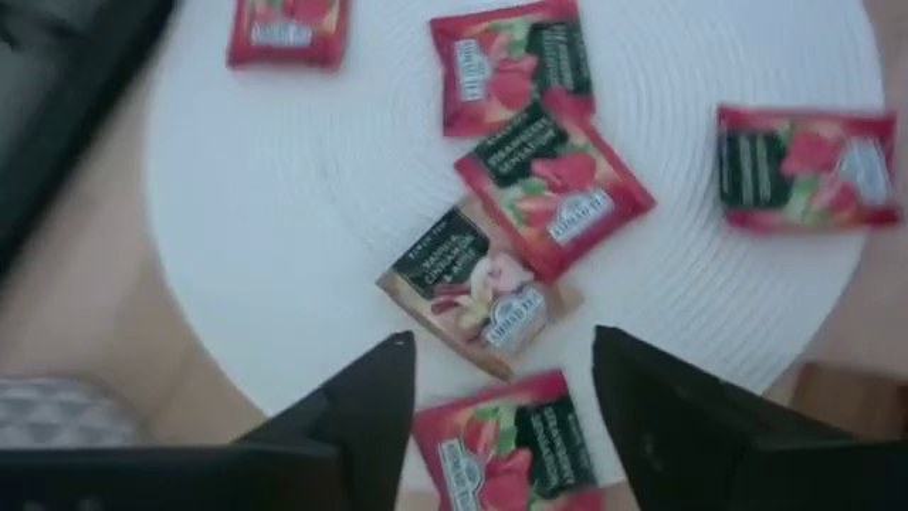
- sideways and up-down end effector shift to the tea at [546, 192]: Right by 3.1 centimetres, up by 1.2 centimetres.
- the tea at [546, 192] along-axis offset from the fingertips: 11.7 centimetres.
